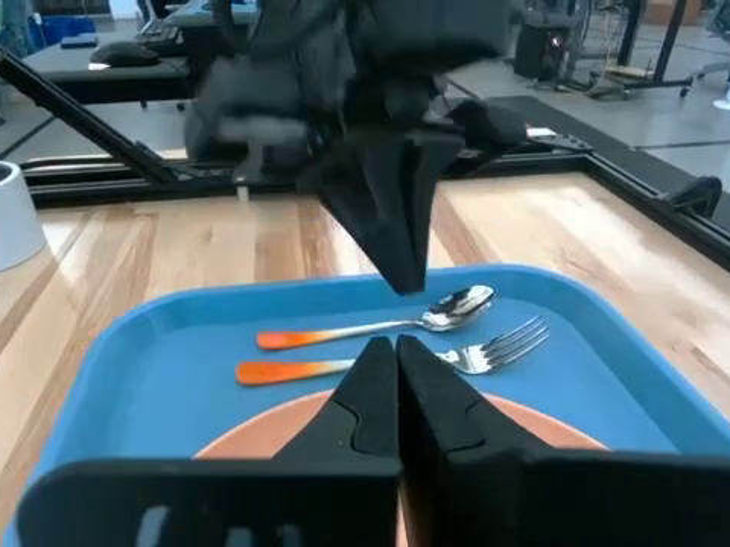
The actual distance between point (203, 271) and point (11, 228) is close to 169 mm.
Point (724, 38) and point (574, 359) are 5588 mm apart.
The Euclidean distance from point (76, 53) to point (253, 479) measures 1198 mm.
